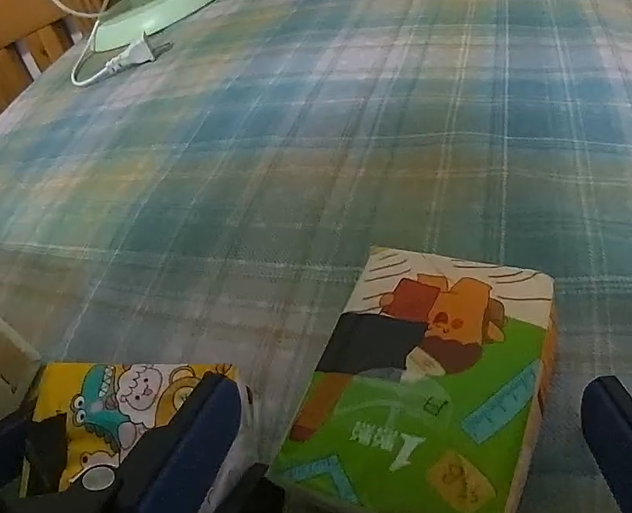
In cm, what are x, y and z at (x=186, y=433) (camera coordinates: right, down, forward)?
(-2.6, 3.4, 8.5)

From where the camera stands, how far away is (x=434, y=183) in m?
0.177

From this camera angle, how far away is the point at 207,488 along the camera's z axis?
9.0 centimetres

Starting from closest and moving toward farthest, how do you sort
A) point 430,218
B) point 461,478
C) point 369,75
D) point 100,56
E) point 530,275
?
point 461,478 → point 530,275 → point 430,218 → point 369,75 → point 100,56

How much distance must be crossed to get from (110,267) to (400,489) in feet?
0.529

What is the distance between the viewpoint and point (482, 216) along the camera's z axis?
0.526ft

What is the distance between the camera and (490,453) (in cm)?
8.8

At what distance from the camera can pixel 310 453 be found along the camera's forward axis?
0.100 m

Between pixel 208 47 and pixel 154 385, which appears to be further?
pixel 208 47

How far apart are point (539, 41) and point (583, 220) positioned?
143mm

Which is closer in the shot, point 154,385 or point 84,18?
point 154,385

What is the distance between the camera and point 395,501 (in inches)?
3.47

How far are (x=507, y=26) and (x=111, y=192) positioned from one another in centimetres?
25.0

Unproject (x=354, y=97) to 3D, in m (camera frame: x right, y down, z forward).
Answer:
(0.017, -0.081, 0.231)

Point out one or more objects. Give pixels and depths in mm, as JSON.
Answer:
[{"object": "green tissue pack", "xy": [430, 400], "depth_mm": 99}]

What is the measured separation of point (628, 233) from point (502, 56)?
13.7cm

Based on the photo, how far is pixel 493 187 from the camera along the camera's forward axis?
0.167m

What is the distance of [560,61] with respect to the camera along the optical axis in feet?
0.697
